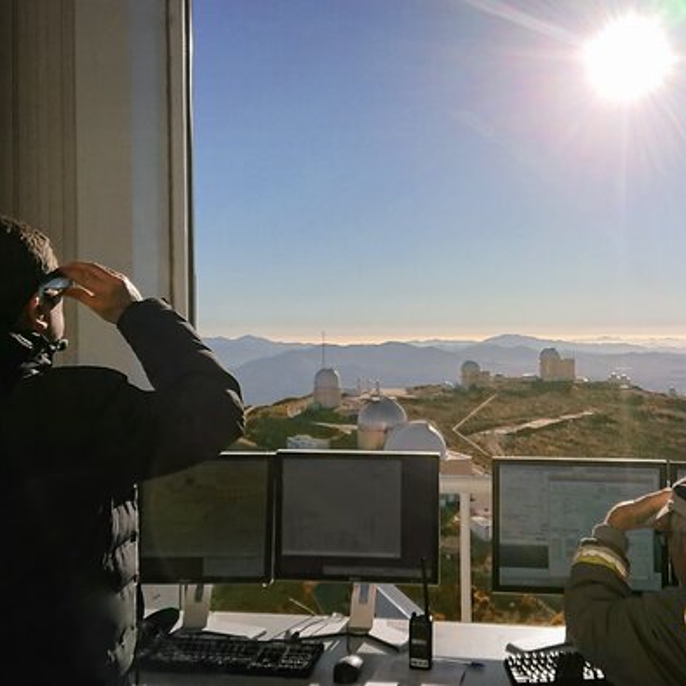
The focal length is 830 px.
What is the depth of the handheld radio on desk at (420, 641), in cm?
205.5
